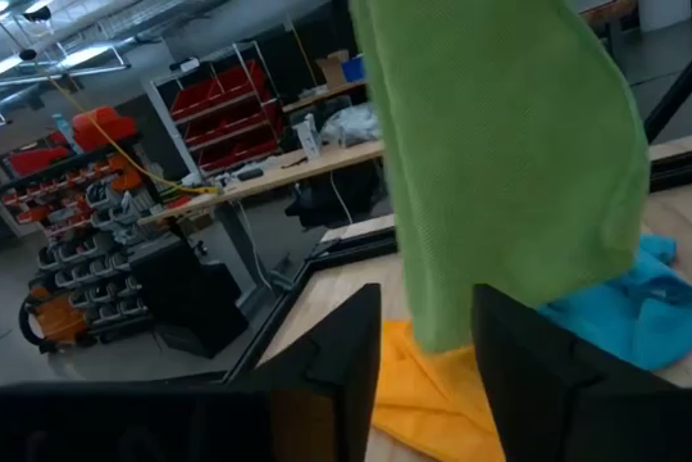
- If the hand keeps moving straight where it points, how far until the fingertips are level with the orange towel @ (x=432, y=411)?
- about 20.7 cm
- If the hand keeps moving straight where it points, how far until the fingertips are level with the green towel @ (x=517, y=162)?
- about 6.1 cm
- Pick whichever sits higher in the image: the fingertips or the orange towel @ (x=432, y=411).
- the fingertips
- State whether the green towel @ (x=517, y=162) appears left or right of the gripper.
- right
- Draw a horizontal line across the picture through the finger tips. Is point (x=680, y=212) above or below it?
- above
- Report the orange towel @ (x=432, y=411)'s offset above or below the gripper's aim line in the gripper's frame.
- down: 22.8 cm
